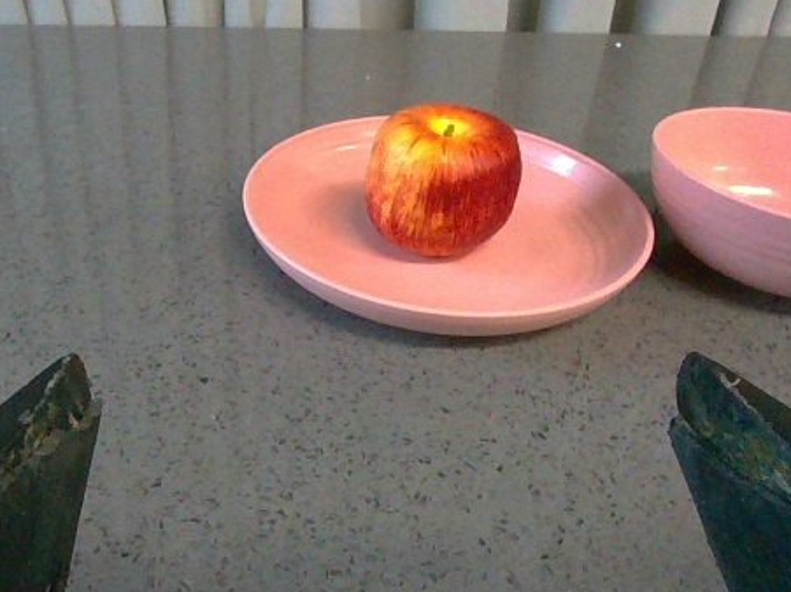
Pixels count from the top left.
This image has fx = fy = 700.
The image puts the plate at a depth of 357 mm.
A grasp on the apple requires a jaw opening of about 66 mm.
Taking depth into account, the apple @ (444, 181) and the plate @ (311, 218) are 85 mm apart.
